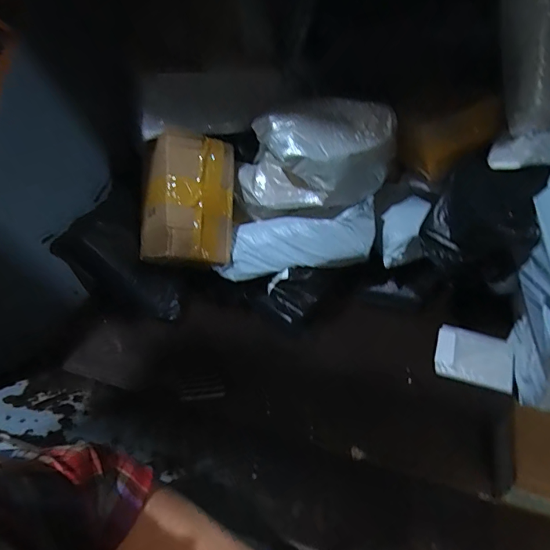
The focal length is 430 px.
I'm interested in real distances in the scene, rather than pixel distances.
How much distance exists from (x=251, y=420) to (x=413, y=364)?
1.045ft

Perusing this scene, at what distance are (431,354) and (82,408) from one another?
2.011 feet

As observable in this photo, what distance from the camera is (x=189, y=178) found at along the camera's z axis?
75.8 centimetres

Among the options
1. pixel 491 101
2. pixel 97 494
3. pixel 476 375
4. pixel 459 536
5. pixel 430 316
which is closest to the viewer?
pixel 97 494

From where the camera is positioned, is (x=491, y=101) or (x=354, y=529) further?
(x=491, y=101)

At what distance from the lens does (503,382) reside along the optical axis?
0.76 metres

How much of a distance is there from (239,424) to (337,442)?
161 mm

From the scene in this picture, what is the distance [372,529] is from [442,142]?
57.2 cm

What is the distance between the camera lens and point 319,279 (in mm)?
805

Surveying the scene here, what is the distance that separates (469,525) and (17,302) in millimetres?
878

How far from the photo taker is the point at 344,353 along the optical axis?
2.652ft

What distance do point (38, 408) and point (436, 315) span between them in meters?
0.72

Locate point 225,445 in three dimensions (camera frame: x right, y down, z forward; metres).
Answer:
(-0.075, 0.258, 0.655)

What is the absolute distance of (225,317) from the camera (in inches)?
33.47

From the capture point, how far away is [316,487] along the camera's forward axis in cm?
59.7

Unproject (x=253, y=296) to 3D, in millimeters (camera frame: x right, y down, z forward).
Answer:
(-43, 43, 851)

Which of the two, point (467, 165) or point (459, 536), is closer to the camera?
point (459, 536)

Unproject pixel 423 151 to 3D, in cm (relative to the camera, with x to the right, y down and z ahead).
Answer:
(24.3, -20.2, 70.8)

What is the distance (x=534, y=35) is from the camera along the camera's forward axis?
57.1cm

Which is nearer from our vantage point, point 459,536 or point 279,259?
point 459,536

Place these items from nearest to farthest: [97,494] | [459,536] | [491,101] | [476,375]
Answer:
[97,494] < [459,536] < [491,101] < [476,375]

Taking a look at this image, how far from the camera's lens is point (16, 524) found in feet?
0.80

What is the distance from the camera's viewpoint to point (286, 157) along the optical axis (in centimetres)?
70.0
